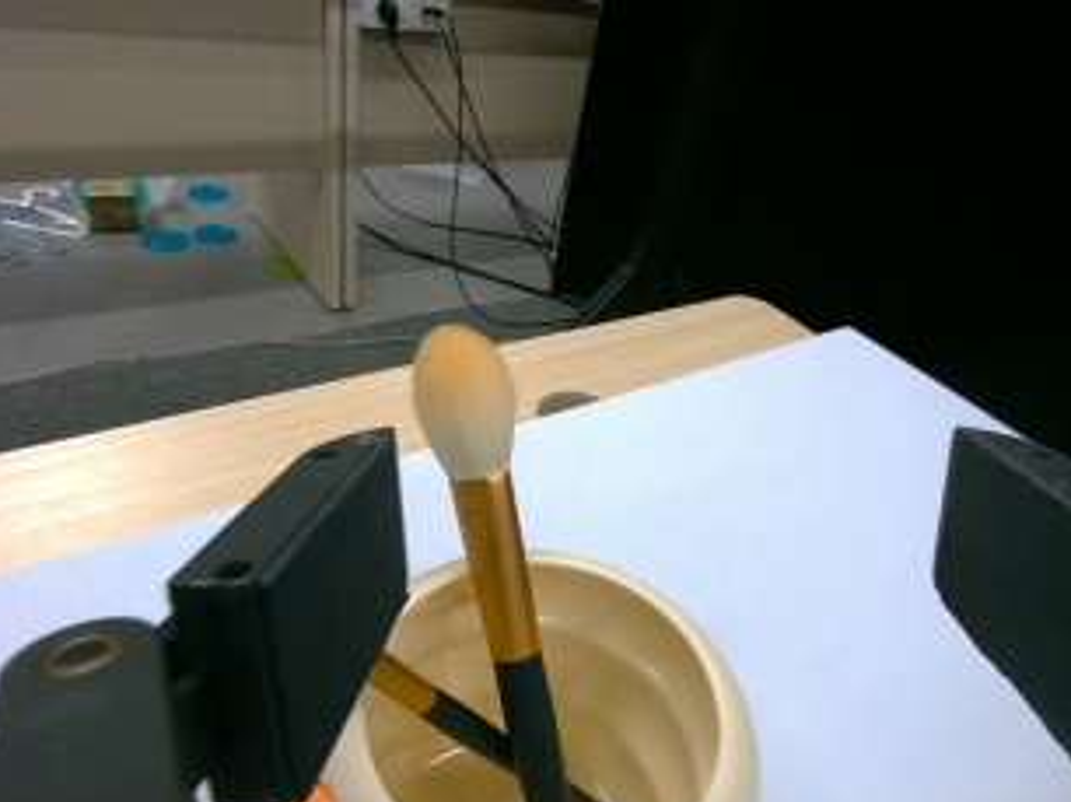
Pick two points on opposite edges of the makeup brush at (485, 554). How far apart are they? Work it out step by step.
True span ≈ 10.8 cm
Endpoints: (454, 323), (515, 770)
Span in the image = √((515 - 454)² + (770 - 323)²) = 451 px
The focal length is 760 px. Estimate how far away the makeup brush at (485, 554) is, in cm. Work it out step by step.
Distance = focal length · true span / span in the image = 760 · 10.8 / 451 = 18.2 cm
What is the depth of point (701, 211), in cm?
136.2
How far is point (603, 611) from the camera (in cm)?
20.1
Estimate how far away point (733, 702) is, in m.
0.175
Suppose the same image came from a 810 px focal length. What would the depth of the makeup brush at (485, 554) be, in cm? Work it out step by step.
Distance = focal length · true span / span in the image = 810 · 10.8 / 451 = 19.4 cm
